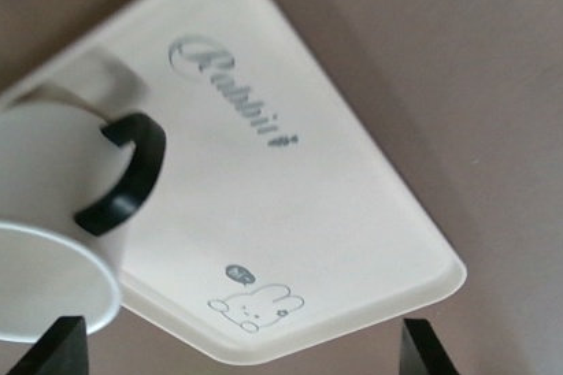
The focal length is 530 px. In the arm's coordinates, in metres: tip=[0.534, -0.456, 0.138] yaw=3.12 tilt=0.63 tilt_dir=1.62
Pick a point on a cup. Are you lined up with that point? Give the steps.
Cup: at (8, 253)
Going straight down, the gripper lands at: (240, 88)
Gap right in the image ≈ -0.126 m
Gap up in the image ≈ -0.068 m
Image right, in the arm's axes = (cos(yaw), sin(yaw)) = (cos(3.12), sin(3.12)) = (-1.000, 0.022)
Image up, in the arm's axes = (-sin(yaw), cos(yaw)) = (-0.022, -1.000)
Move = gap right · image right + gap up · image up = -0.126 · (-1.000, 0.022) + (-0.068) · (-0.022, -1.000) = (0.127, 0.065) m
Target = tip + move = (0.534, -0.456) + (0.127, 0.065) = (0.661, -0.391) m
Distance to move = √(0.127² + 0.065²) = 0.143 m
Lined up (within 0.02 m)? 0.143 ≥ 0.02, so no
